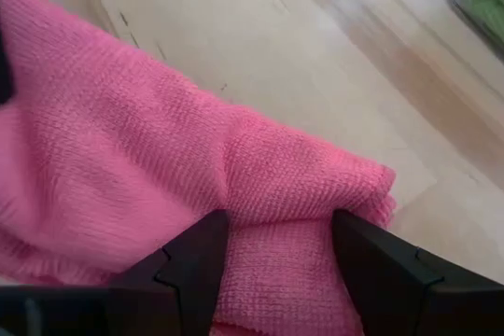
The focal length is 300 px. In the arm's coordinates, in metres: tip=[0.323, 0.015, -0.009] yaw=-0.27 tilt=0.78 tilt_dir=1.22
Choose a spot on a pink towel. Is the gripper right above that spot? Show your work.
Pink towel: at (285, 177)
Spot straight below the gripper: (283, 221)
Offset right in the picture ≈ -0.002 m
Offset up in the picture ≈ 0.011 m
Picture right, in the arm's axes = (cos(yaw), sin(yaw)) = (cos(-0.27), sin(-0.27)) = (0.964, -0.267)
Picture up, in the arm's axes = (-sin(yaw), cos(yaw)) = (0.267, 0.964)
Move = offset right × picture right + offset up × picture up = -0.002 × (0.964, -0.267) + 0.011 × (0.267, 0.964) = (0.001, 0.011) m
Target = tip + move = (0.323, 0.015) + (0.001, 0.011) = (0.324, 0.026) m
Distance to move = √(0.001² + 0.011²) = 0.011 m
Lined up (within 0.02 m)? 0.011 < 0.02, so yes
